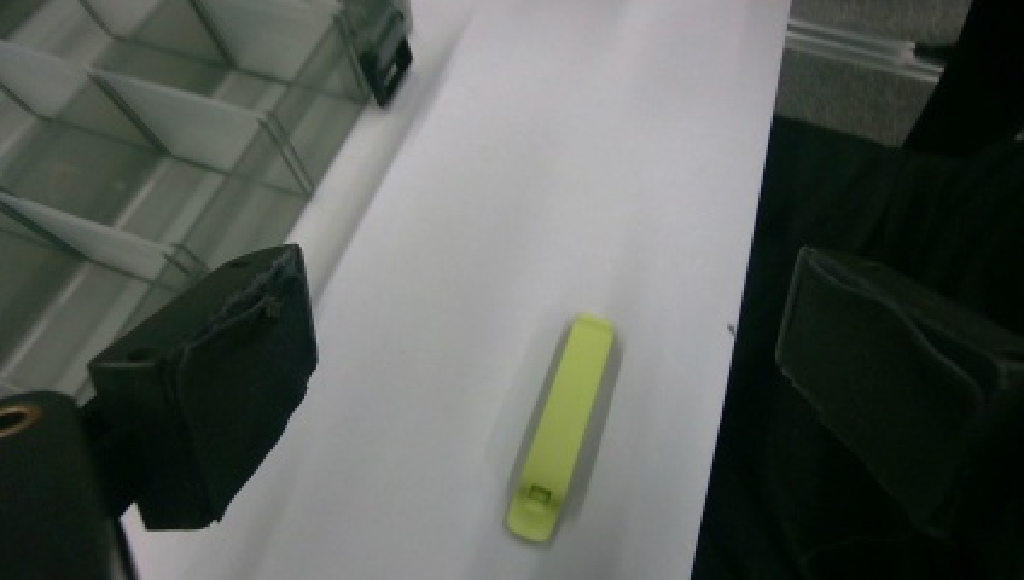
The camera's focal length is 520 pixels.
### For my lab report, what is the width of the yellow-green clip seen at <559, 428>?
13mm

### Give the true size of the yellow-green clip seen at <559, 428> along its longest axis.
67mm

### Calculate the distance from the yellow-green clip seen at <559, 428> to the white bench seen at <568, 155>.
106mm

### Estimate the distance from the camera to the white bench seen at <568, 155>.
202mm

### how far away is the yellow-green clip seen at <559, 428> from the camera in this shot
149mm

